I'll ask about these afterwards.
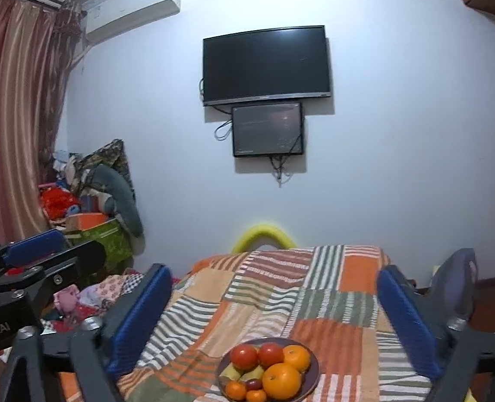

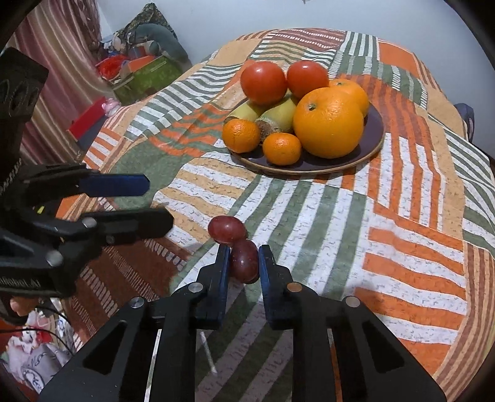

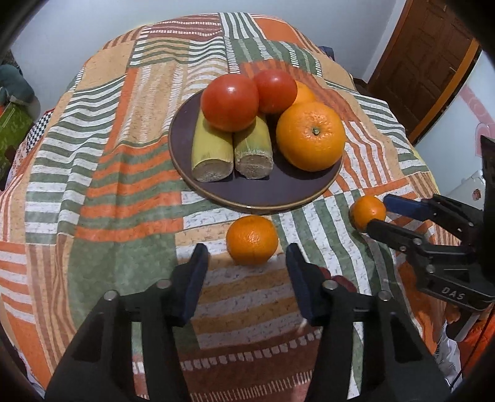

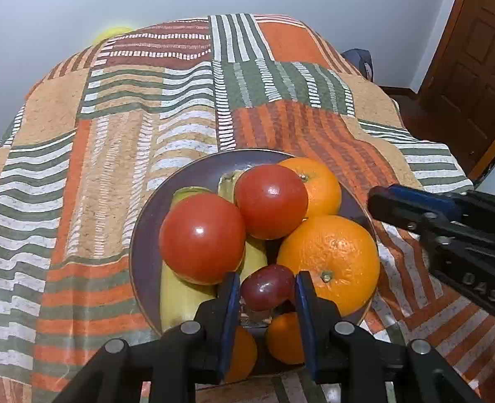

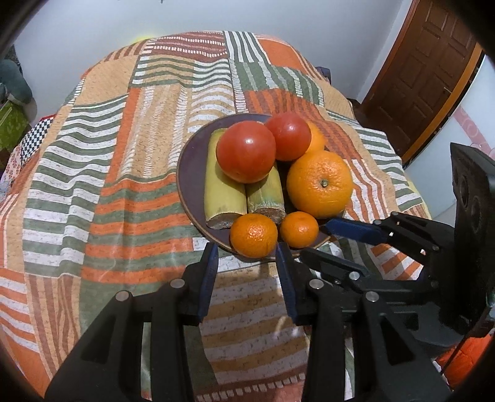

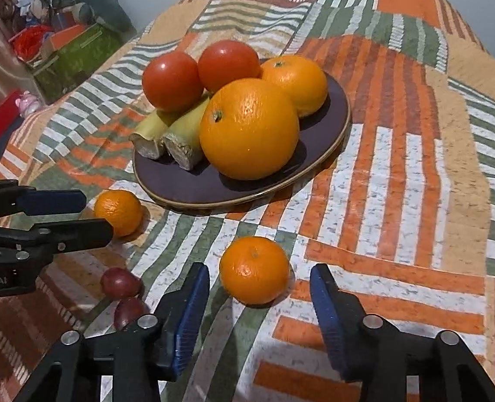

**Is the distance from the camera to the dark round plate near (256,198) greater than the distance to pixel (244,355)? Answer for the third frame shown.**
yes

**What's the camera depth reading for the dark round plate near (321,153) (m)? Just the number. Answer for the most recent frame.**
0.17

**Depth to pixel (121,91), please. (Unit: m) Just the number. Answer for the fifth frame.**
0.24

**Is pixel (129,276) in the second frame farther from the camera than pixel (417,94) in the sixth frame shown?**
no

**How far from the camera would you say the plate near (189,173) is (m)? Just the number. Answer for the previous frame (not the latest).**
0.19

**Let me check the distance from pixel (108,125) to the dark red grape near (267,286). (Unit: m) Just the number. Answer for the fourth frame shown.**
0.28

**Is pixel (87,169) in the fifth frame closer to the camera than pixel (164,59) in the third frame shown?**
yes

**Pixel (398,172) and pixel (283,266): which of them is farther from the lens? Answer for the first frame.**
pixel (398,172)

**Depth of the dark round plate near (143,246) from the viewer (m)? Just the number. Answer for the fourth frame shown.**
0.18

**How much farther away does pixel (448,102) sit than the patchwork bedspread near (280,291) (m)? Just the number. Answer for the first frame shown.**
0.46

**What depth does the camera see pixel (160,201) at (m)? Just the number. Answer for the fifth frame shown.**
0.18

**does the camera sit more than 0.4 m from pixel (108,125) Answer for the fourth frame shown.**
no

